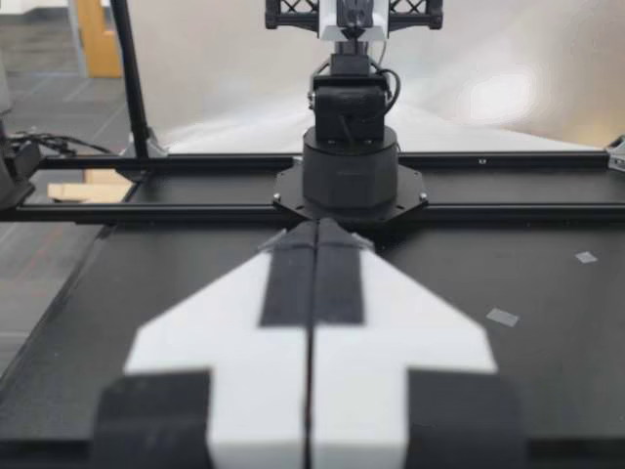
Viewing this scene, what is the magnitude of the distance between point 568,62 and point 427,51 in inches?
8.69

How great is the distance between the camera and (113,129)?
358.2 cm

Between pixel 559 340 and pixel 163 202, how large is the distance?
57.0 cm

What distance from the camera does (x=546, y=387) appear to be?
0.550 metres

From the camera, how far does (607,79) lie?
0.980m

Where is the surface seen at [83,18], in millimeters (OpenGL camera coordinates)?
(-1612, 1607, -4424)

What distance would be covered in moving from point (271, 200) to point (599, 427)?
0.494 metres

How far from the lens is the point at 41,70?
15.720 ft

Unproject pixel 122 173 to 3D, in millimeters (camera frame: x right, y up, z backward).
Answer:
(-306, 114, -1016)

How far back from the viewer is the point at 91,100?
4.101 meters

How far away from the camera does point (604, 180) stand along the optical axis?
0.950 meters

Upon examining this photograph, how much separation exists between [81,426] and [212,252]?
0.300 metres

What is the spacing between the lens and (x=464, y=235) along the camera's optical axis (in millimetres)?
801

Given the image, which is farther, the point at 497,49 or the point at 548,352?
the point at 497,49

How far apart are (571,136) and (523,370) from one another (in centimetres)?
59.7

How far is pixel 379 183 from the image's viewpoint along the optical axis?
0.784 metres

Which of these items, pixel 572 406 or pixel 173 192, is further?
pixel 173 192

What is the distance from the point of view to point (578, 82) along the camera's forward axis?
987 millimetres

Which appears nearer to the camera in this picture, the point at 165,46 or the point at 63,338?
the point at 63,338

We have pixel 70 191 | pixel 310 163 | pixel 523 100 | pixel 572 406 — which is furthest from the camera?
pixel 70 191

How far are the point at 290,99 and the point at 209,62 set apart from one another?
0.471ft

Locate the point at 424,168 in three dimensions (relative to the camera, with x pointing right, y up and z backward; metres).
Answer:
(0.184, 0.120, -1.001)

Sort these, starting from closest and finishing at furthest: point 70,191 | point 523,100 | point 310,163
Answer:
point 310,163 → point 523,100 → point 70,191
